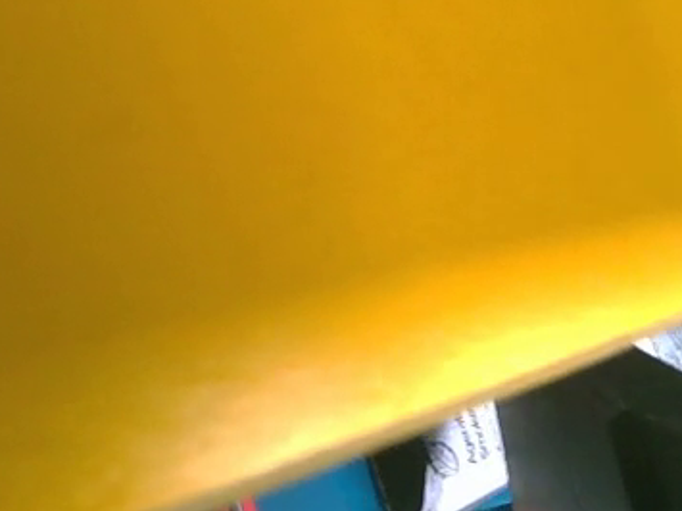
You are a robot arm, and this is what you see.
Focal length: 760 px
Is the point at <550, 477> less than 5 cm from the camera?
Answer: no
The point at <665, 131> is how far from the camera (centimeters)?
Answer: 5.3
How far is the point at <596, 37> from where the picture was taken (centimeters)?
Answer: 5.3
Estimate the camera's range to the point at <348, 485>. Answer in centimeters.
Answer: 14.8
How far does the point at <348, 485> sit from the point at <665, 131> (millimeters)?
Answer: 111
